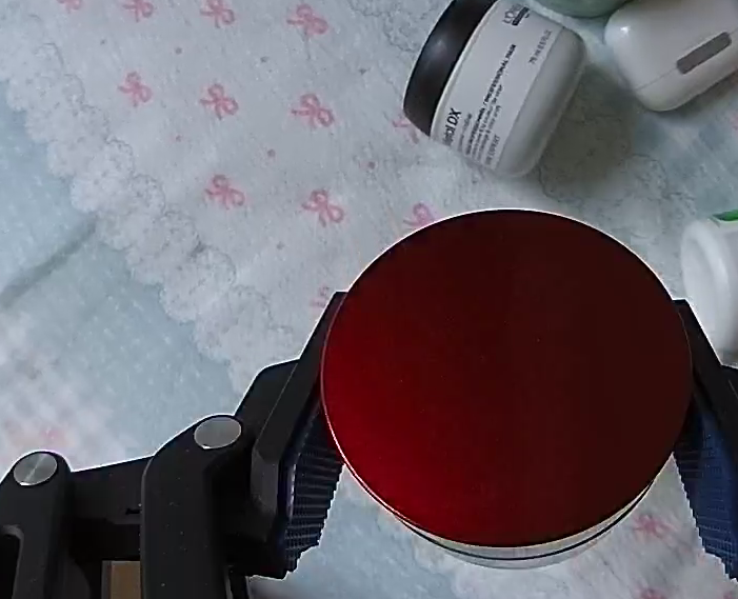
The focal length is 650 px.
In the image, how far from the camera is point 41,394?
0.28 metres

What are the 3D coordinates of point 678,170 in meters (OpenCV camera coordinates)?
(0.117, -0.047, 0.222)

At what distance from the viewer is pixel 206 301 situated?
0.26 m

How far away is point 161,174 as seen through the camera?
0.843 feet

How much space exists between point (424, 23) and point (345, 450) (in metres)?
0.19

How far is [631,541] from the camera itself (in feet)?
0.79

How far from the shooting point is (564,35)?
0.18m

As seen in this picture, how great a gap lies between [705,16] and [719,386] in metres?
0.18

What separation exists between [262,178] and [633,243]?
0.477 feet

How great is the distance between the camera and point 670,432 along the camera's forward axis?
78 mm

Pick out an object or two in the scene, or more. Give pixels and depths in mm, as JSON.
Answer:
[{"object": "white earbud case", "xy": [682, 37], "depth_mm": 199}, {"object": "red lid", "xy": [505, 381], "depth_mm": 85}, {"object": "black-lidded white jar", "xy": [498, 79], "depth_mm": 183}]

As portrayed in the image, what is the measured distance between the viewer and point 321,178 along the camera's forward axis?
0.25m

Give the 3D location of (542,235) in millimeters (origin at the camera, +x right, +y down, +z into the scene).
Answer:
(26, -10, 95)

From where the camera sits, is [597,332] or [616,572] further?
[616,572]

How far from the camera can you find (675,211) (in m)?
0.22

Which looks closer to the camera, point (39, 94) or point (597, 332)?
point (597, 332)

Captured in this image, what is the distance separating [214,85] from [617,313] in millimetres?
209

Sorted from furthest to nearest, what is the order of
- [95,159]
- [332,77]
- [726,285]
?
1. [95,159]
2. [332,77]
3. [726,285]
